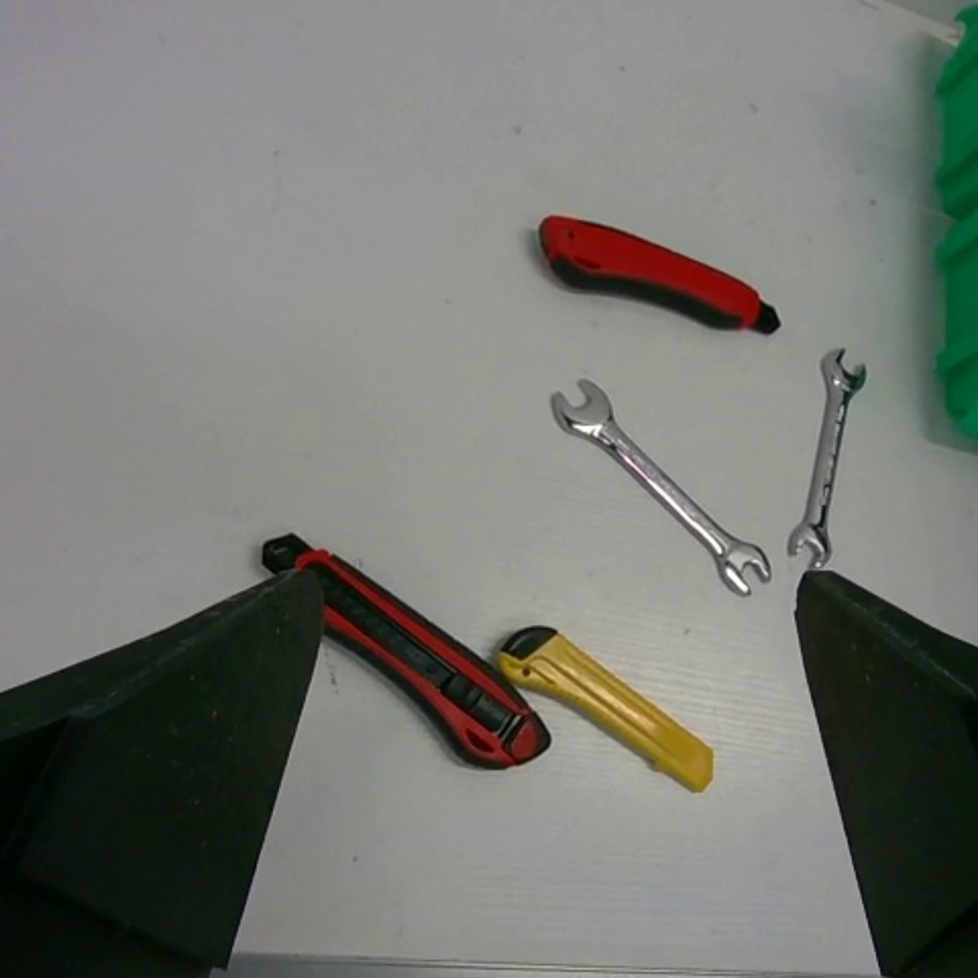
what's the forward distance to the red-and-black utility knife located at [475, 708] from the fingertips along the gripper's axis 7.4 centimetres
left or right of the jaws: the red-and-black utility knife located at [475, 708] left
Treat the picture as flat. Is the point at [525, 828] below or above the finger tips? below
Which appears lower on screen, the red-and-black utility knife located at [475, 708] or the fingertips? the red-and-black utility knife located at [475, 708]
